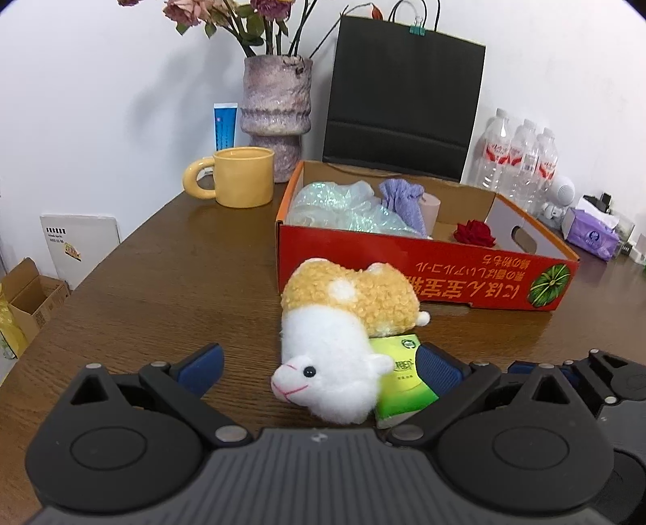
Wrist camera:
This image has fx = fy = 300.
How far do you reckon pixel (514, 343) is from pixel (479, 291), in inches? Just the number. 2.5
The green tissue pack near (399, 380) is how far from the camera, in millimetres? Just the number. 177
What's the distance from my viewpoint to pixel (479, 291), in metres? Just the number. 0.263
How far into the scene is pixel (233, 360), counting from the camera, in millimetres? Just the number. 204
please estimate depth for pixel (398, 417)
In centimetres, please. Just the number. 16.0
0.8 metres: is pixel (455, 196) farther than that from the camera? no
